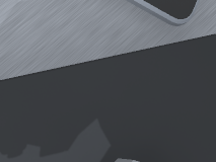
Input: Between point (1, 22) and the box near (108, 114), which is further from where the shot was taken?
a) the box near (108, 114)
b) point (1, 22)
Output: b) point (1, 22)
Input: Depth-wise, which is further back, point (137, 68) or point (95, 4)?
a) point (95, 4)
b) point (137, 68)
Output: a) point (95, 4)
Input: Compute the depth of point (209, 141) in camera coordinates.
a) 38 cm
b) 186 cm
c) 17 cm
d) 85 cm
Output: c) 17 cm
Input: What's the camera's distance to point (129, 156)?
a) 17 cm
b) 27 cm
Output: a) 17 cm
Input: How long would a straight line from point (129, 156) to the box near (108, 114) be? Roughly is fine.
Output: 2 cm
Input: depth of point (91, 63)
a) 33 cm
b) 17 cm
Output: b) 17 cm
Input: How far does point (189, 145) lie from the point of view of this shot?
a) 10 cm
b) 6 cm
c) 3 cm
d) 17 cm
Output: d) 17 cm
